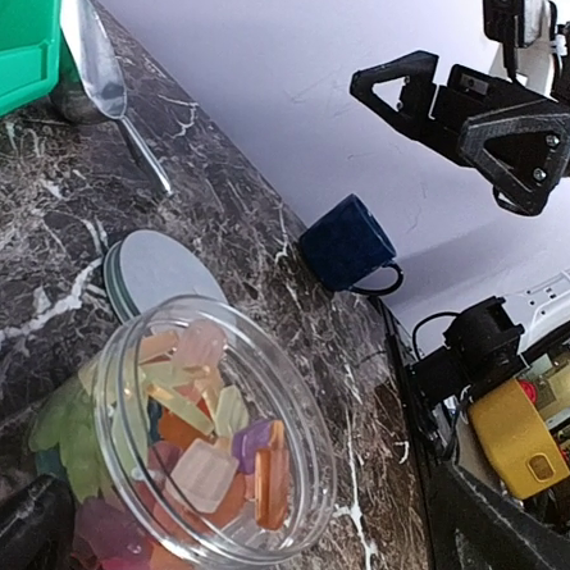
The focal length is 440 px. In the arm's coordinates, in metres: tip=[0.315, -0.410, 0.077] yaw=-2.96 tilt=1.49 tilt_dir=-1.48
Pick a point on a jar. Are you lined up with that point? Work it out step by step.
Jar: at (186, 438)
Where the gripper would land if lowered vertically: (103, 557)
Gap right in the image ≈ -0.012 m (as if seen from straight overhead; perspective puts the point's pixel right of the landing spot)
Gap up in the image ≈ 0.018 m
Image right, in the arm's axes = (cos(yaw), sin(yaw)) = (cos(-2.96), sin(-2.96)) = (-0.984, -0.181)
Image up, in the arm's axes = (-sin(yaw), cos(yaw)) = (0.181, -0.984)
Move = gap right * image right + gap up * image up = -0.012 * (-0.984, -0.181) + 0.018 * (0.181, -0.984) = (0.015, -0.016) m
New position = tip + move = (0.315, -0.410) + (0.015, -0.016) = (0.330, -0.426) m
Distance to move = sqrt(0.015^2 + (-0.016)^2) = 0.022 m
Lined up (within 0.02 m)? 0.022 >= 0.02, so no
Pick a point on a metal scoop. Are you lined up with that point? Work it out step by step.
Metal scoop: at (90, 94)
Where the gripper would land if lowered vertically: (103, 557)
Gap right in the image ≈ -0.110 m
Gap up in the image ≈ 0.217 m
Image right, in the arm's axes = (cos(yaw), sin(yaw)) = (cos(-2.96), sin(-2.96)) = (-0.984, -0.181)
Image up, in the arm's axes = (-sin(yaw), cos(yaw)) = (0.181, -0.984)
Move = gap right * image right + gap up * image up = -0.110 * (-0.984, -0.181) + 0.217 * (0.181, -0.984) = (0.148, -0.194) m
New position = tip + move = (0.315, -0.410) + (0.148, -0.194) = (0.463, -0.604) m
Distance to move = sqrt(0.148^2 + (-0.194)^2) = 0.244 m
Lined up (within 0.02 m)? 0.244 >= 0.02, so no
